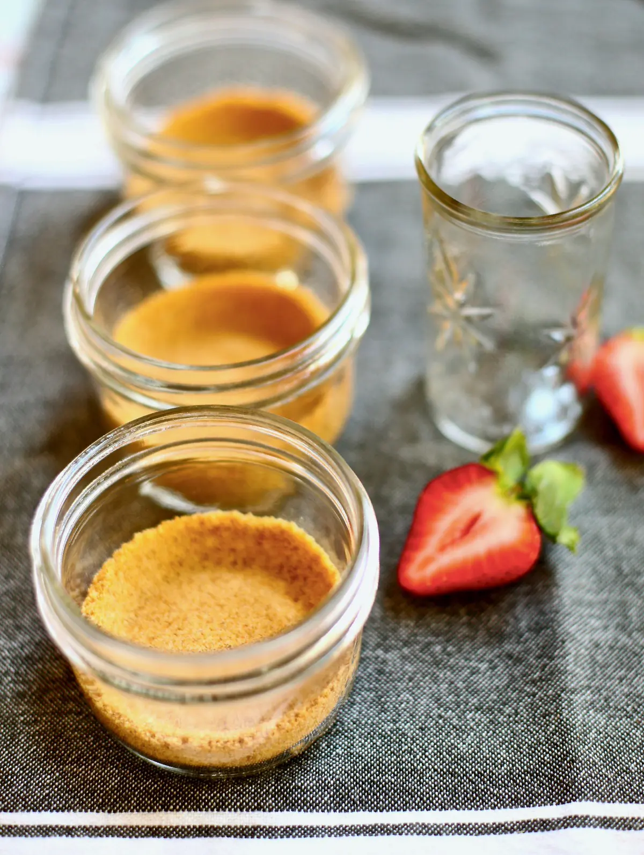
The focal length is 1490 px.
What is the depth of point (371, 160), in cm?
54.0
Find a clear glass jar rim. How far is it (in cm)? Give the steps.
Position in the image: (233, 655)
Endpoints: (30, 542), (376, 545)
Apparent size = √((376 - 30)² + (545 - 542)²) = 346 px
True size ≈ 8.4 cm
Depth = focal length · true size / apparent size = 1490 · 8.4 / 346 = 36.2 cm
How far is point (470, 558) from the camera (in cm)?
40.5
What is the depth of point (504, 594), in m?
0.416
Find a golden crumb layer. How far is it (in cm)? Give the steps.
Position in the image: (210, 583)
Endpoints: (85, 601), (331, 565)
Apparent size = √((331 - 85)² + (601 - 565)²) = 249 px
True size ≈ 6.5 cm
Depth = focal length · true size / apparent size = 1490 · 6.5 / 249 = 38.9 cm
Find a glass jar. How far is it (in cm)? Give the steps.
Position in the image: (226, 681)
Endpoints: (164, 415), (249, 771)
Apparent size = √((249 - 164)² + (771 - 415)²) = 366 px
True size ≈ 9.0 cm
Depth = focal length · true size / apparent size = 1490 · 9.0 / 366 = 36.6 cm
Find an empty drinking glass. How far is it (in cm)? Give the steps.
Position in the image: (514, 262)
Endpoints: (501, 436), (524, 95)
Apparent size = √((524 - 501)² + (436 - 95)²) = 342 px
True size ≈ 10.0 cm
Depth = focal length · true size / apparent size = 1490 · 10.0 / 342 = 43.6 cm
